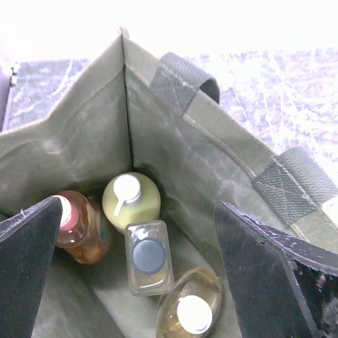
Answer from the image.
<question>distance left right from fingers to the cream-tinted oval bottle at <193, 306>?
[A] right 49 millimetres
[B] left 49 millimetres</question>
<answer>[A]</answer>
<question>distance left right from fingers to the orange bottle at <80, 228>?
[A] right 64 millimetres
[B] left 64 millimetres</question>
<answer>[B]</answer>
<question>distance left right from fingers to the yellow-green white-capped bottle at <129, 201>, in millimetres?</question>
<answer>left 13 millimetres</answer>
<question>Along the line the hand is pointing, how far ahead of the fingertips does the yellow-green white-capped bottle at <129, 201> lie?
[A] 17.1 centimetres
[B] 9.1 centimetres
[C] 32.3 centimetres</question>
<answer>[B]</answer>
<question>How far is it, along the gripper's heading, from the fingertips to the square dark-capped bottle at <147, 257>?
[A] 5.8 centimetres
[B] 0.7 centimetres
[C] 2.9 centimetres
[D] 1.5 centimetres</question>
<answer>[C]</answer>
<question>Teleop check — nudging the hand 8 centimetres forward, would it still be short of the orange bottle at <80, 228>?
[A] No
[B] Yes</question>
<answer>[A]</answer>
